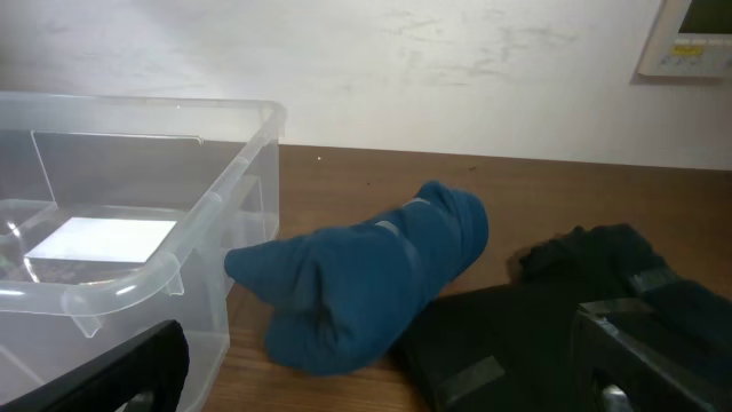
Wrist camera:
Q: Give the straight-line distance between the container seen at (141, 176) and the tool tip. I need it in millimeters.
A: approx. 425 mm
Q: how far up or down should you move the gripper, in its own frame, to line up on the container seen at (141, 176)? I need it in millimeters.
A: down by 77 mm
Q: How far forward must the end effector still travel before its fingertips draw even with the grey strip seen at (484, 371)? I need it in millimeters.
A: approx. 84 mm
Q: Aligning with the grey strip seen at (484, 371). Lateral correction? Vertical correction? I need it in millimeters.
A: right by 71 mm; down by 107 mm
